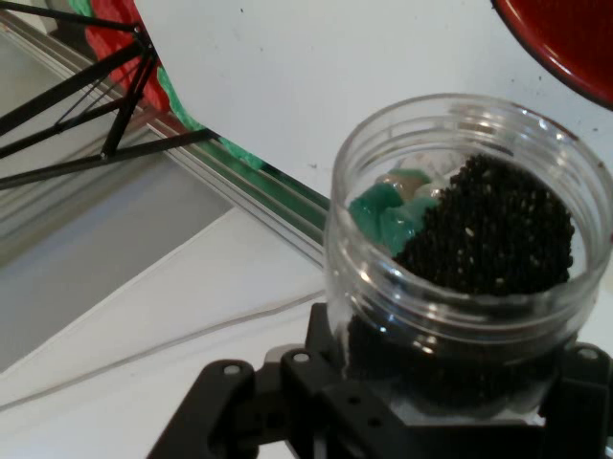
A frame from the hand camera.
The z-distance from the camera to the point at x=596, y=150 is 30.4 centimeters.
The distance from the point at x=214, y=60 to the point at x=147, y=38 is 29.9 centimeters.
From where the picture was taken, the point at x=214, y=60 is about 61.1 centimeters away.
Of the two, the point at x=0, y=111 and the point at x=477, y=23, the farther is the point at x=0, y=111.
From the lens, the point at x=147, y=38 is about 85.6 centimeters away.
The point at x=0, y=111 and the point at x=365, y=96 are 121.6 centimeters apart.
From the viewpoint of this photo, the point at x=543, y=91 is 30.6 centimeters away.
